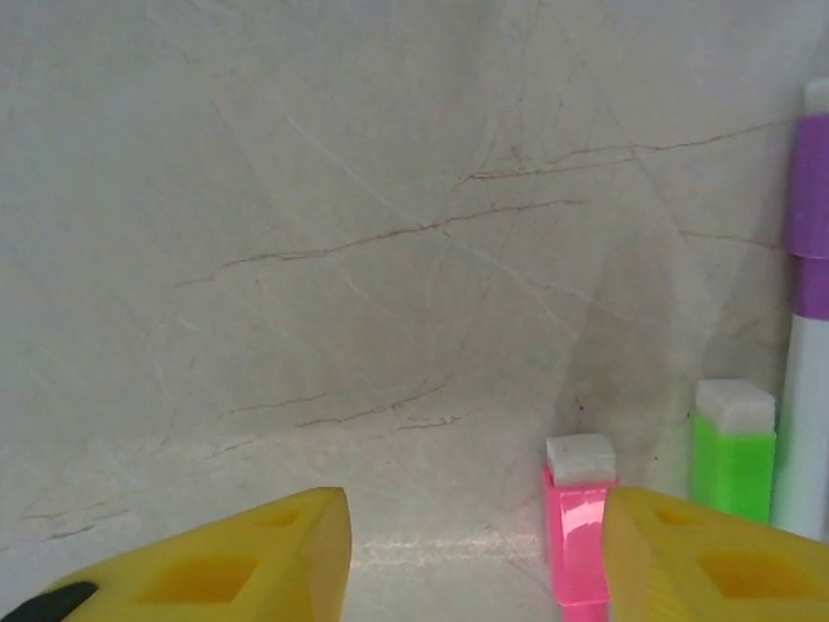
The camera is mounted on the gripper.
Based on the image, should the gripper go right or left to steer clear of the pink cap at pixel 578,537?
Answer:
left
Is 0.02 m of forward travel enough to carry the fingertips beyond the point where they line up with the pink cap at pixel 578,537? Return a boolean.
Answer:
True
Relative to the pink cap at pixel 578,537, which way is the green cap at pixel 733,454 in the photo: right or left?
Answer:
right
what vertical direction in the picture gets the gripper away from the pink cap at pixel 578,537, down or up?
Answer:
up
